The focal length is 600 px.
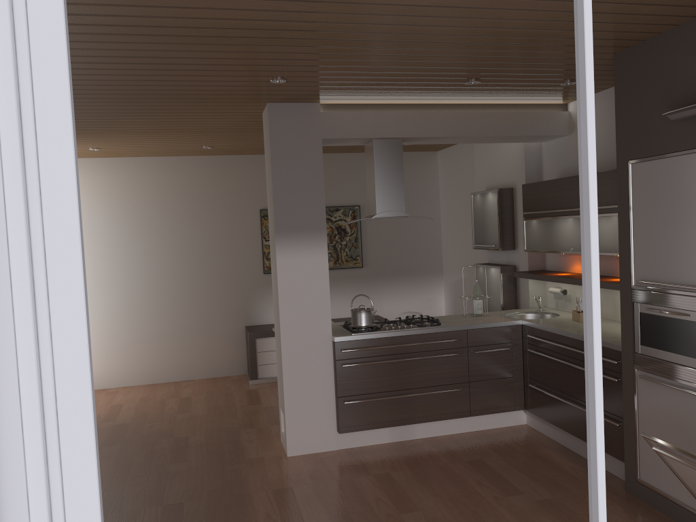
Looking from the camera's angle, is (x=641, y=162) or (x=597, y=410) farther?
(x=641, y=162)

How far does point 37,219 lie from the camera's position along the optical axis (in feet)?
3.41

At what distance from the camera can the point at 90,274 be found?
7009mm

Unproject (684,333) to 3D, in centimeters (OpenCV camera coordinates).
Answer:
(181, 39, 324)

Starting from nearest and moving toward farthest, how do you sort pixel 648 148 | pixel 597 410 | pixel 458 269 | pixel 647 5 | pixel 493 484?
pixel 597 410, pixel 647 5, pixel 648 148, pixel 493 484, pixel 458 269

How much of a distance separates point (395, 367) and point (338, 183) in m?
3.47

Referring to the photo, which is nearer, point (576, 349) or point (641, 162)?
point (641, 162)

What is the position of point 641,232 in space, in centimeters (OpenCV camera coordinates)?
(171, -16, 352)

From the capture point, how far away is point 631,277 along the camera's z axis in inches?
142

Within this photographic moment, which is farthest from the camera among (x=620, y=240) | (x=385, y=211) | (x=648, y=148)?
(x=385, y=211)

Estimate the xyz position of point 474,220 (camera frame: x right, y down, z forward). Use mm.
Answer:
(1322, -424, 6318)

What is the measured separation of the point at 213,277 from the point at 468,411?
372 centimetres

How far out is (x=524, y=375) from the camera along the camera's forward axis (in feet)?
16.4

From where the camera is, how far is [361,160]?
7.72 metres

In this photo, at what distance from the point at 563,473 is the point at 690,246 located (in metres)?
1.81

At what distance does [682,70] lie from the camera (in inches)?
124

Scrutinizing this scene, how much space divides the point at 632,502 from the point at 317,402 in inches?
88.5

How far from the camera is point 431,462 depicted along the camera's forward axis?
4393mm

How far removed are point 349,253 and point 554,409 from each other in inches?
145

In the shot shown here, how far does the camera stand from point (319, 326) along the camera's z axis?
467 centimetres

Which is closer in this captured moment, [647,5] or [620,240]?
[647,5]

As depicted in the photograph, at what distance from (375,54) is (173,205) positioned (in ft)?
14.6

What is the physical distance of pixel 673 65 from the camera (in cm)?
320
